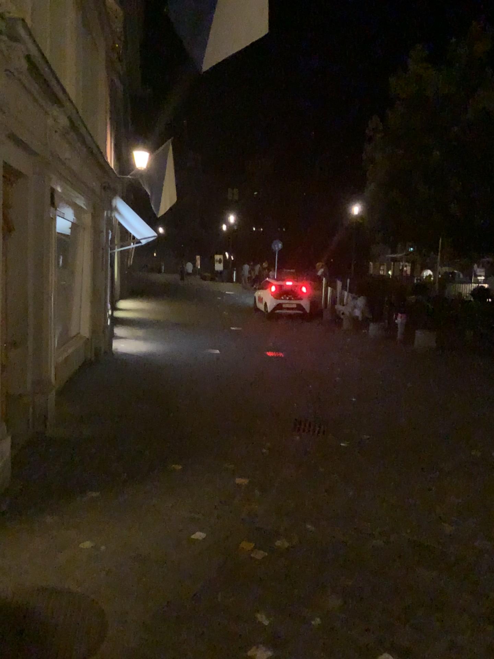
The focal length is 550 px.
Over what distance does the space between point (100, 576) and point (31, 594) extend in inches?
13.4

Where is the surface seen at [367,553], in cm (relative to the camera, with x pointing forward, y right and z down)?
(321, 71, 135)

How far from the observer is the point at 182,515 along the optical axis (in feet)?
11.9

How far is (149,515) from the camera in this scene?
3592 millimetres

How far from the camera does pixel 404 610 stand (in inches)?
105

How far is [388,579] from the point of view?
294 centimetres

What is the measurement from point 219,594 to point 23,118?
11.9ft

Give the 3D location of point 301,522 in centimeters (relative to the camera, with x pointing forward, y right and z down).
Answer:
(361, 36, 132)

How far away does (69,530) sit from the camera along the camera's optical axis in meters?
3.31

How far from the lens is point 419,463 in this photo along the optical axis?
489 centimetres

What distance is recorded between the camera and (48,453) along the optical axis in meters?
4.69

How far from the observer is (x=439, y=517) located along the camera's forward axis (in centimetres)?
376

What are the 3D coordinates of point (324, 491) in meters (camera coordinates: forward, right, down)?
(4.17, 0.59, 1.29)

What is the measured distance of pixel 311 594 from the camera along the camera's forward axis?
2.77 meters
